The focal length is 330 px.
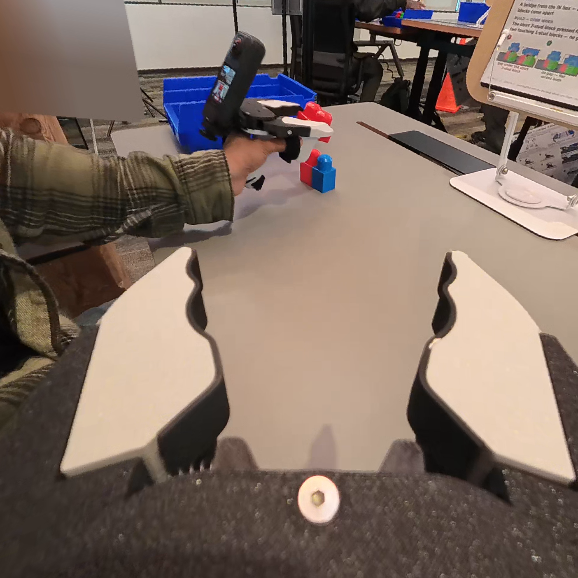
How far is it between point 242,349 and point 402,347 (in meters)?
0.163

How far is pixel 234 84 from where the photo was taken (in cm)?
39.5

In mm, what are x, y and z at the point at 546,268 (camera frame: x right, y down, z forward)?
(355, -30, 419)

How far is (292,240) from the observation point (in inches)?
18.68

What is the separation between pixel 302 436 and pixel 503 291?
225 millimetres

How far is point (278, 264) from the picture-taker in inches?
17.10

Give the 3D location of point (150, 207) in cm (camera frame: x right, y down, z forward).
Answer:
(-17.9, -11.1, 45.5)

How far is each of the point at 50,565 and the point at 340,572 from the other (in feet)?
0.129

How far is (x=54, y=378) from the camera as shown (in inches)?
3.07

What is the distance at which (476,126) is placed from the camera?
3136 mm

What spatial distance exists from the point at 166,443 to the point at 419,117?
315.9 centimetres

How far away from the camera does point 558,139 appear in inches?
55.46

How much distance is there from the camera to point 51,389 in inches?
2.98

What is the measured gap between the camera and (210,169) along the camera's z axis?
437 millimetres

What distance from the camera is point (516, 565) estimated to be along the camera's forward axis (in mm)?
43

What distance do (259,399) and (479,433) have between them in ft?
0.849

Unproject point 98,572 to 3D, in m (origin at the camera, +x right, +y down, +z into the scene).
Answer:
(-0.023, 0.035, 0.047)
